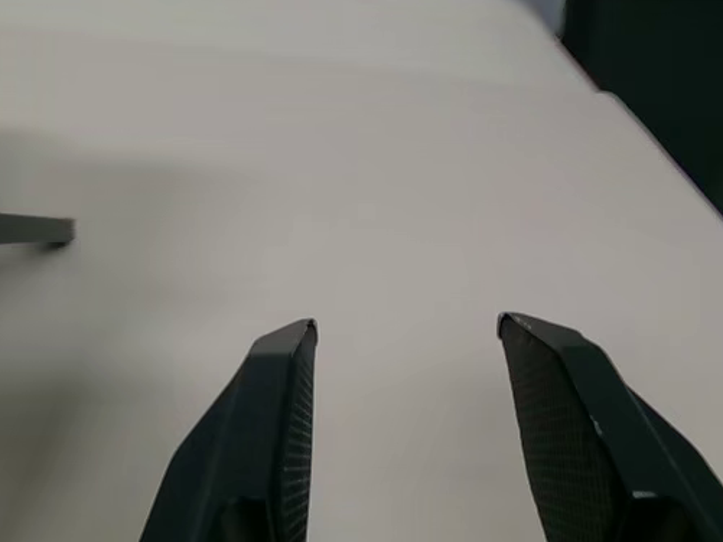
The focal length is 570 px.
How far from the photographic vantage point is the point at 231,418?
68mm

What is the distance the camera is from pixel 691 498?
6.0 cm

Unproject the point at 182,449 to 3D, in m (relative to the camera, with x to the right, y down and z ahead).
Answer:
(-0.022, 0.022, 0.068)

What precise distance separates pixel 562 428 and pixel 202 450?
0.046 meters

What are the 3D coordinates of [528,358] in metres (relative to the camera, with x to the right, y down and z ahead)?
(0.026, 0.014, 0.088)

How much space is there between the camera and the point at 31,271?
0.213 m

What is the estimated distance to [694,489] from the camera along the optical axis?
2.40 inches

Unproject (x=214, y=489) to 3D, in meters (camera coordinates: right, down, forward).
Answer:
(-0.016, 0.023, 0.060)

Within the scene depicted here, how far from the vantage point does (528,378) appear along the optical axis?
8.8cm

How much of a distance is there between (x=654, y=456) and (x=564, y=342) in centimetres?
2.1

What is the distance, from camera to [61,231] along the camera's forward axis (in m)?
0.218

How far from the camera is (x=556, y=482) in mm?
76

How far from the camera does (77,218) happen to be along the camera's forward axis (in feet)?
0.790

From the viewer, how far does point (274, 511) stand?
0.063 metres
